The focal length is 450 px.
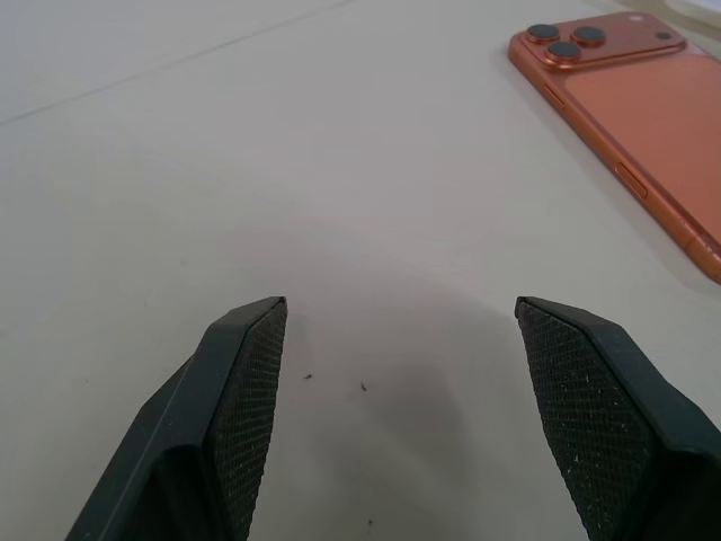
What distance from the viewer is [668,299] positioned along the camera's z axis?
12.4cm

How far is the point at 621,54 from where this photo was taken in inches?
7.36

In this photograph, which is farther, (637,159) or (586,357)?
(637,159)

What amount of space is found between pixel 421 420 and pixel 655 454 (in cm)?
5.2

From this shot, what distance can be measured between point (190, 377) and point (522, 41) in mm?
204

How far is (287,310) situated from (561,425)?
7.1 centimetres

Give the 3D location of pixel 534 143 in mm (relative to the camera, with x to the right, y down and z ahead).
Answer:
(65, -49, 169)

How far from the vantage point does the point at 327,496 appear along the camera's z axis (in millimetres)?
92

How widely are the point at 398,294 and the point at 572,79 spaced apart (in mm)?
128

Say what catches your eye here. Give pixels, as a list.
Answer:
- phone [641,103]

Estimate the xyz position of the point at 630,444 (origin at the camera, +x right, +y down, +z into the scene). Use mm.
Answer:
(36, 23, 60)

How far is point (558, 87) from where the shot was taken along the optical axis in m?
0.179

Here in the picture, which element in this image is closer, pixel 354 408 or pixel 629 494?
pixel 629 494

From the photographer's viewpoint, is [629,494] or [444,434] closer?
[629,494]

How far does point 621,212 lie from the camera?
145 mm

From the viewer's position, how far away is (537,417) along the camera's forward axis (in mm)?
96

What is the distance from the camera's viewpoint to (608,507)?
0.211 ft

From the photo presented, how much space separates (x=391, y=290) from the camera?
0.123m
